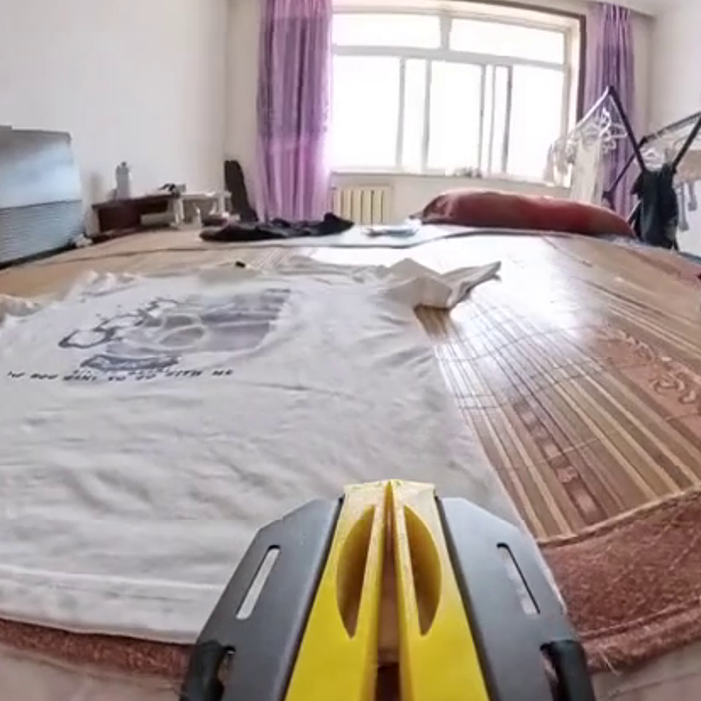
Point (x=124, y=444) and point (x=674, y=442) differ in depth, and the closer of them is point (x=674, y=442).
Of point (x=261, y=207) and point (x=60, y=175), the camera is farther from point (x=261, y=207).
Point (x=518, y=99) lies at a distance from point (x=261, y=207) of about 279 cm.
